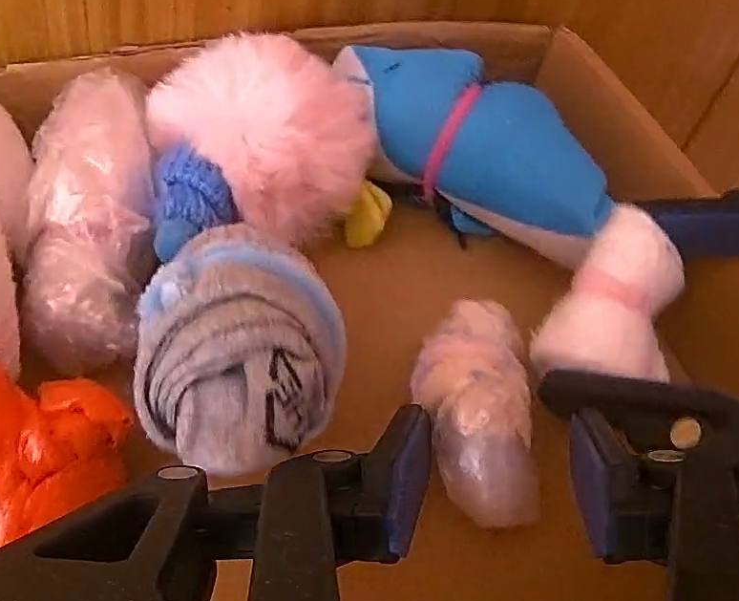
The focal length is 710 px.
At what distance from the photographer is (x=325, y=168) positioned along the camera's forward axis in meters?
0.188

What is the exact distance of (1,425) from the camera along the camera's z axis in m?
0.126

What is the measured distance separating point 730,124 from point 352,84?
0.245m

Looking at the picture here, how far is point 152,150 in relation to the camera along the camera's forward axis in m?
0.183

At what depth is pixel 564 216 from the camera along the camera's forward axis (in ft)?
0.626

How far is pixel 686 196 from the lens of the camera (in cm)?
19.4

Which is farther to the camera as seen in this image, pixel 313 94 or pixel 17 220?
pixel 313 94

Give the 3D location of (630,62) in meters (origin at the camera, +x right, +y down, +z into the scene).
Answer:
(0.107, -0.100, 0.273)

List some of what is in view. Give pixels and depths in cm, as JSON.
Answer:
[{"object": "open cardboard box", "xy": [605, 92], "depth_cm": 21.6}, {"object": "grey-blue striped roll", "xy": [242, 350], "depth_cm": 13.6}, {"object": "fluffy pink ball", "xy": [266, 130], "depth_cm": 18.1}]

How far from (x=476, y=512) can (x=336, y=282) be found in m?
0.079

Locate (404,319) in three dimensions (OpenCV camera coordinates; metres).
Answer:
(0.010, 0.005, 0.201)

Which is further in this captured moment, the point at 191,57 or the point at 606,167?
the point at 606,167

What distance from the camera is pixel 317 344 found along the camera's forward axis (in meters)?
0.144

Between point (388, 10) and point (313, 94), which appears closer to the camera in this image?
point (313, 94)

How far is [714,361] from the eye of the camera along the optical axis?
195mm

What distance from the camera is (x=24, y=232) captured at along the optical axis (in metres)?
0.163

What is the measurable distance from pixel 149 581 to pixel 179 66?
15.6 cm

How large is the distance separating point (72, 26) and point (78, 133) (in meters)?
0.037
